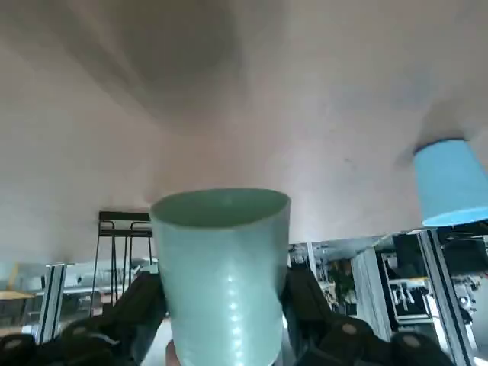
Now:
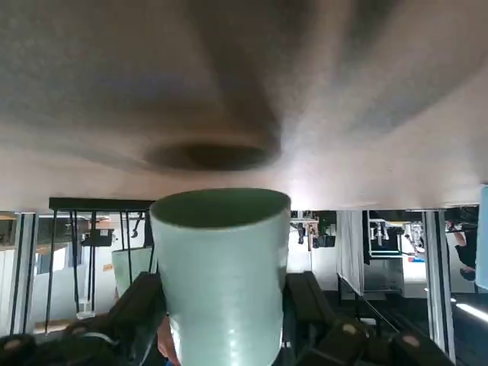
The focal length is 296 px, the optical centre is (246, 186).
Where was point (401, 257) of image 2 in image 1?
[432, 322]
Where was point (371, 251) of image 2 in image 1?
[397, 316]
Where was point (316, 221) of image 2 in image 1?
[332, 284]
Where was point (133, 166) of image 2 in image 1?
[180, 141]
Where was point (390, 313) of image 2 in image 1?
out of view
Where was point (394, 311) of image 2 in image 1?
out of view
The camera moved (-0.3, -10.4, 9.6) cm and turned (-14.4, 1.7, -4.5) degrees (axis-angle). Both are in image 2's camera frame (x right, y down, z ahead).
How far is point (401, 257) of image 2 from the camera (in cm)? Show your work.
Match in image 1: (432, 322)
Lens distortion: small
Corrected for the turn = (432, 322) rotated by (14.4, -1.7, 4.5) degrees = (398, 250)
Disparity in y = 250 − 257 = -7 px, too small to triangulate
Estimated depth ≈ 538.4 cm
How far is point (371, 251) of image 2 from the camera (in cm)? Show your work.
Match in image 1: (397, 316)
Lens distortion: small
Corrected for the turn = (397, 316) rotated by (14.4, -1.7, 4.5) degrees = (368, 243)
Disparity in y = 243 − 251 = -8 px, too small to triangulate
Estimated depth ≈ 570.2 cm
